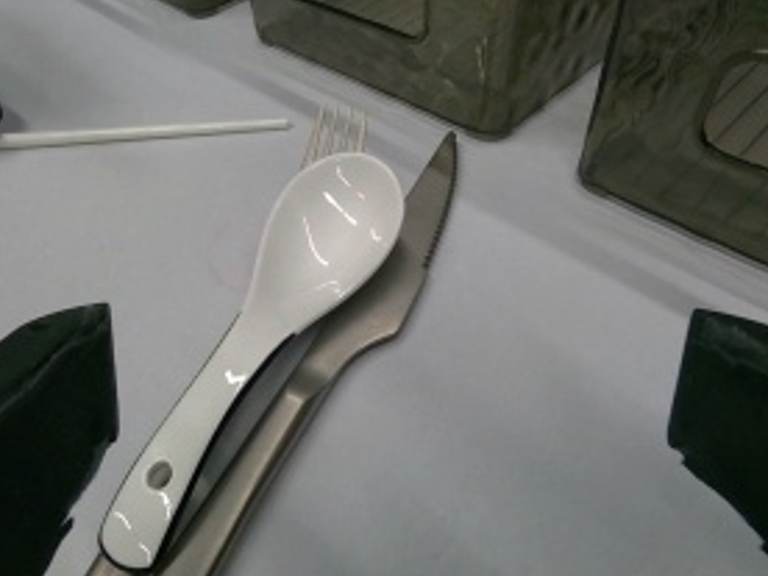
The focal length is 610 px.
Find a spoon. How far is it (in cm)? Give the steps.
Position in the image: (332, 226)
Endpoints: (101, 535), (379, 163)
Size in pixels = √((379 - 101)² + (535 - 163)²) = 464 px
Physical size ≈ 13.1 cm
Depth = focal length · physical size / size in pixels = 610 · 13.1 / 464 = 17.2 cm
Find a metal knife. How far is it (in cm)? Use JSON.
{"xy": [349, 332], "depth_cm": 17.8}
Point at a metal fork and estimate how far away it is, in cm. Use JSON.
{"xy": [340, 140], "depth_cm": 24.4}
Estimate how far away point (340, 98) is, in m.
0.264
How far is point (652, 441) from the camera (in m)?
0.147
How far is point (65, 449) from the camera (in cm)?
6.8
